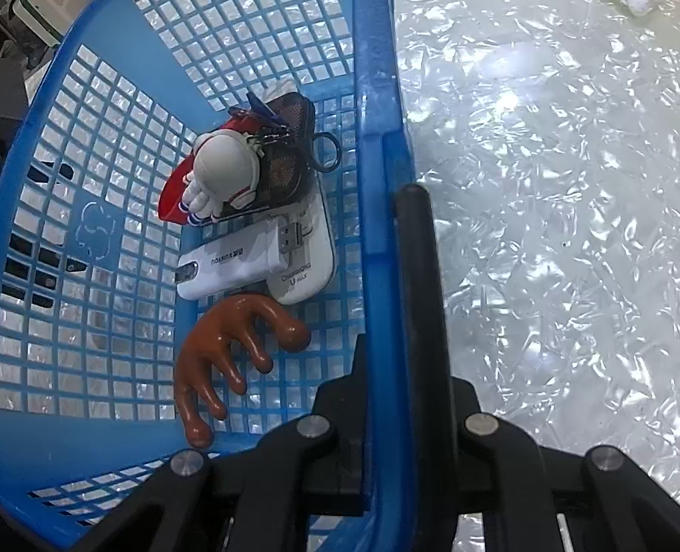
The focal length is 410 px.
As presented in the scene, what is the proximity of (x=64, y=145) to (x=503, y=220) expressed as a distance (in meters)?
0.242

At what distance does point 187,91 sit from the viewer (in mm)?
251

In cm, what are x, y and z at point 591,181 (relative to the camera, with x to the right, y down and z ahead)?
(14.3, -5.3, 19.9)

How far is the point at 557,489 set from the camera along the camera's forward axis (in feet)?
0.207

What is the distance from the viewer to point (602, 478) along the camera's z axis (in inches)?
2.30

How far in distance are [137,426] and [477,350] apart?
0.200m

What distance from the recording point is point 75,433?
17.1 centimetres

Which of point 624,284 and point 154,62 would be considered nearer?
point 624,284

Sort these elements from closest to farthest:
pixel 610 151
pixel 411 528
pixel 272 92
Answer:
pixel 411 528 → pixel 610 151 → pixel 272 92

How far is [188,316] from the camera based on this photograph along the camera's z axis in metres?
0.254

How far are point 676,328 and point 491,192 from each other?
133 millimetres

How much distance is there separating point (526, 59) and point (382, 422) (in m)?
0.262

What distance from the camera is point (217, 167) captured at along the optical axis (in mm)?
192

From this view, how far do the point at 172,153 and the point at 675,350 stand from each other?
0.330 m

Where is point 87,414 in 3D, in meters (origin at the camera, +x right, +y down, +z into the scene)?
(-0.138, 0.076, 0.182)

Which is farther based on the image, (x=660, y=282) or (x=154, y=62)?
(x=154, y=62)

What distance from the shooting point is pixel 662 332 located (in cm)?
16.7

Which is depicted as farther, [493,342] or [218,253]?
[218,253]

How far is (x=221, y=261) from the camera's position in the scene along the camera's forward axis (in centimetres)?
22.0

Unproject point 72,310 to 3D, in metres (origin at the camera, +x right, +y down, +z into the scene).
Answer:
(-0.140, 0.021, 0.180)

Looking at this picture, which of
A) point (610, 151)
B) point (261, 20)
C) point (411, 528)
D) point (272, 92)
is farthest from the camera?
point (272, 92)

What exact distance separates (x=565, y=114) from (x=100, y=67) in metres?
0.291

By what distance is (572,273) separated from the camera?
0.192m
